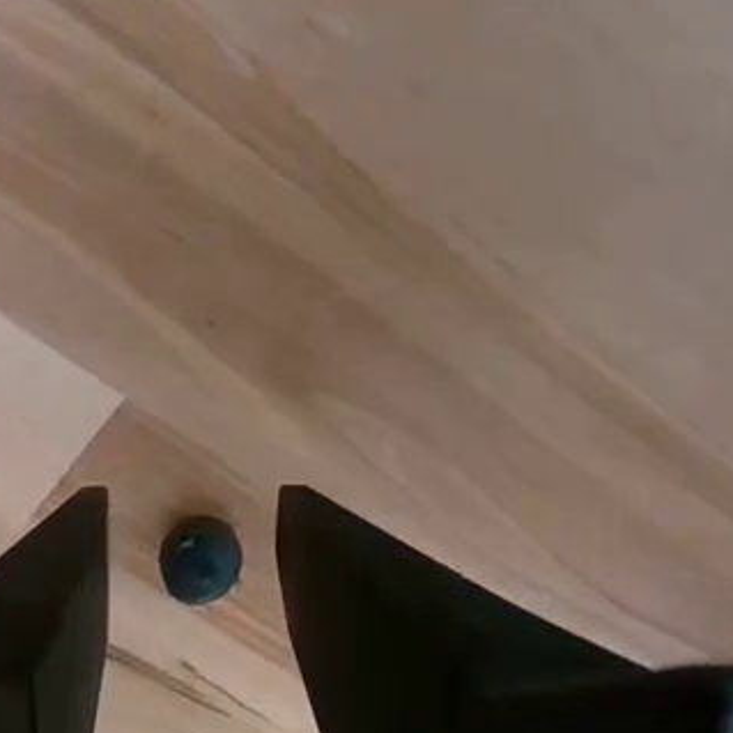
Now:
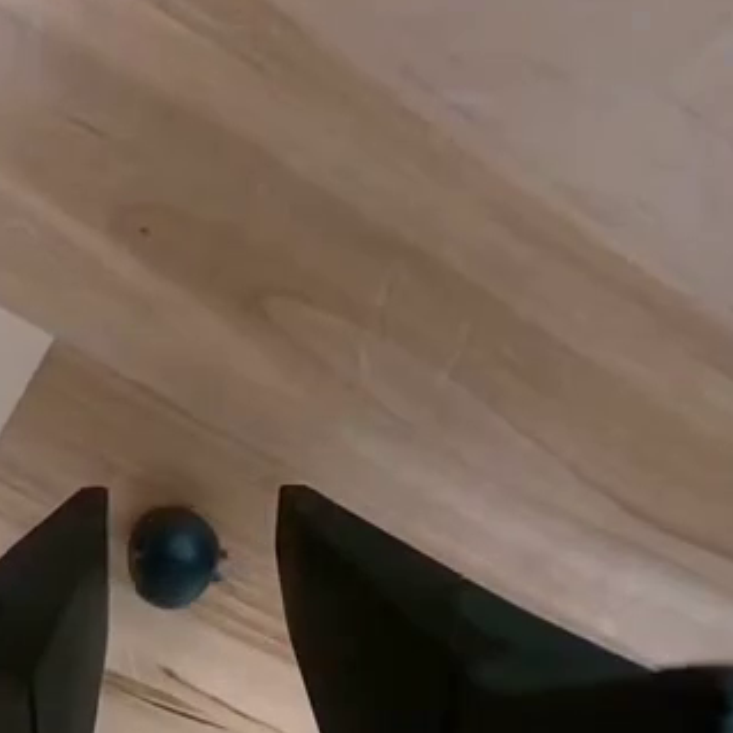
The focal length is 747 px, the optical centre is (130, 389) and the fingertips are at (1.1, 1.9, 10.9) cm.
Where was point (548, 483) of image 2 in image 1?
[535, 566]
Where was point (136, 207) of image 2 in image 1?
[206, 304]
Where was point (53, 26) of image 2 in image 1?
[155, 149]
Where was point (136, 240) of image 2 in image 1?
[203, 329]
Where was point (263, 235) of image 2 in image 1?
[313, 340]
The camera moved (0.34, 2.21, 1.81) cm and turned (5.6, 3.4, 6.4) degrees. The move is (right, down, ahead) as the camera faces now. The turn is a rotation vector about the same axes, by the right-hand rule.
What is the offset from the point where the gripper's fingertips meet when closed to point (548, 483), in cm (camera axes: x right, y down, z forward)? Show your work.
Same point in image 1: (535, 566)
Lens distortion: small
Corrected for the turn = (535, 566) rotated by (-5.6, -3.4, -6.4) degrees = (510, 594)
Shift in y = 594 - 483 = 111 px
Pixels from centre = 594 - 389 = 205 px
Depth = (focal length * move down - pixels from centre * move ahead) / shift = (747 * 2.21 - 205 * 1.81) / 111 = (1650.87 - 371.05) / 111 = 1279.82 / 111 = 11.5 cm
Right of the camera = (x - centre x) * depth / focal length = (548 - 130) * 11.5 / 747 = 6.4 cm
Down from the camera = (y - centre y) * depth / focal length = (483 - 389) * 11.5 / 747 = 1.4 cm
Offset = (right, down, depth) - fingertips = (6.4, 1.4, 11.5) - (1.1, 1.9, 10.9) = (5.3, -0.5, 0.6) cm
Between the fingers? no
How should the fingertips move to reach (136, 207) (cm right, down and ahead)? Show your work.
Same point in image 1: (206, 304)
Lens distortion: small
Corrected for the turn = (206, 304) rotated by (-5.6, -3.4, -6.4) degrees = (155, 372)
Shift in y = 372 - 207 = 165 px
Pixels from centre = 372 - 389 = -17 px
Depth = (focal length * move down - pixels from centre * move ahead) / shift = (747 * 2.21 - (-17) * 1.81) / 165 = (1650.87 - (-30.77)) / 165 = 1681.64 / 165 = 10.2 cm
Right of the camera = (x - centre x) * depth / focal length = (136 - 130) * 10.2 / 747 = 0.1 cm
Down from the camera = (y - centre y) * depth / focal length = (207 - 389) * 10.2 / 747 = -2.5 cm
Offset = (right, down, depth) - fingertips = (0.1, -2.5, 10.2) - (1.1, 1.9, 10.9) = (-1.0, -4.4, -0.7) cm
Between the fingers? no
